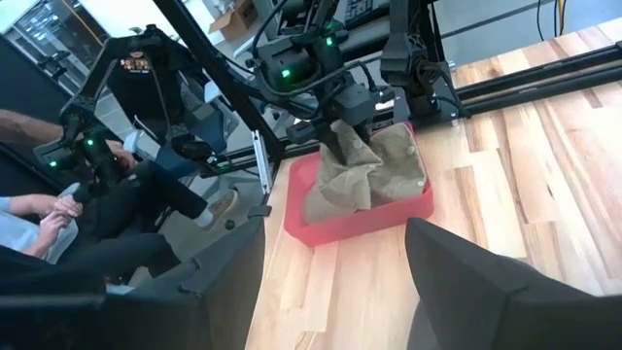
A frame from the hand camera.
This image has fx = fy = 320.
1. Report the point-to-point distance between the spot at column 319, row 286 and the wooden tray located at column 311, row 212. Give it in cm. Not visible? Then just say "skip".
skip
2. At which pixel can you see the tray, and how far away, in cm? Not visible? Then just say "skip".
column 360, row 219, 51.3 centimetres
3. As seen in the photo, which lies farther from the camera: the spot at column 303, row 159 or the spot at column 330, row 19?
My answer is the spot at column 303, row 159.
